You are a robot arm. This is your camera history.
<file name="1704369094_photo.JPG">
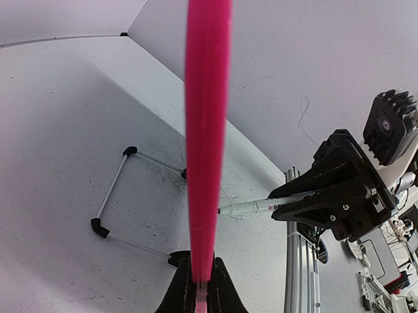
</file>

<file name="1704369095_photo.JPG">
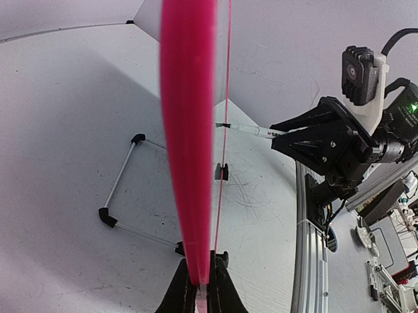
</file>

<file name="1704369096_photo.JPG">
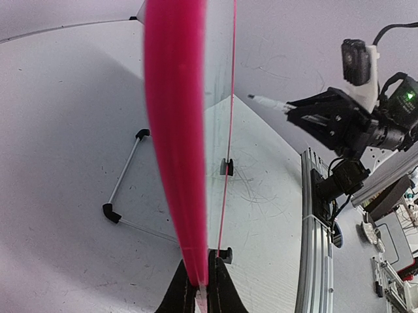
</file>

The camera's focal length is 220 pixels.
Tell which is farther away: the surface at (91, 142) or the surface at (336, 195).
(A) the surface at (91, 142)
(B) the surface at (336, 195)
B
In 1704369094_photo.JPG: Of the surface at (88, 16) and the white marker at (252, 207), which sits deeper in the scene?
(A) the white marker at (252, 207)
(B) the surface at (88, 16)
B
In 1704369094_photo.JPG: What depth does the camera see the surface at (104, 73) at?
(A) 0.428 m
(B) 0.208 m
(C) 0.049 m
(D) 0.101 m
A
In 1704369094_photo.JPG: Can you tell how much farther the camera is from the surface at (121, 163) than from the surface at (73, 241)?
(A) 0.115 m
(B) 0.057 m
A
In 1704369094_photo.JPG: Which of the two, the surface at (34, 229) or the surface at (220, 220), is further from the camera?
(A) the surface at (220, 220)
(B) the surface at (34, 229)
A
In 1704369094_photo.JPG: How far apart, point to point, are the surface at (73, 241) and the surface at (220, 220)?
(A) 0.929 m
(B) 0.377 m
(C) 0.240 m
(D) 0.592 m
C
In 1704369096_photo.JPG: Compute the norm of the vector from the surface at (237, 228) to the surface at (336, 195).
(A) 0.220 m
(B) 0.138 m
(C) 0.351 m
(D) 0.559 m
C
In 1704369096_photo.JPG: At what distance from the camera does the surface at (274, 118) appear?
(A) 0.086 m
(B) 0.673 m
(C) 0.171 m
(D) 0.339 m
B
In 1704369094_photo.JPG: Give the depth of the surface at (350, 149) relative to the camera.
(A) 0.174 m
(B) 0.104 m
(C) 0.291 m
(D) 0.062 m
A
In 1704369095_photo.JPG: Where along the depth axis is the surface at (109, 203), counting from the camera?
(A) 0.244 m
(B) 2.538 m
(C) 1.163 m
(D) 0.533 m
A
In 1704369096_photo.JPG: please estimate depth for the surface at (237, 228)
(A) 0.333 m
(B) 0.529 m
A
